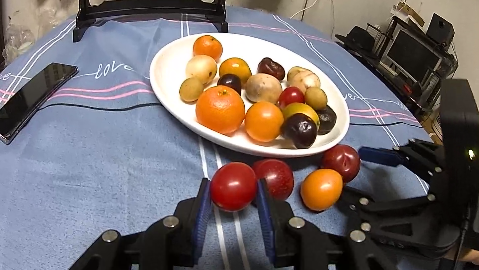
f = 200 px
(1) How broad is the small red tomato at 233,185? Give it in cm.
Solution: Approx. 2.6 centimetres.
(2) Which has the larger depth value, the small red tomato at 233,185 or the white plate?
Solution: The white plate.
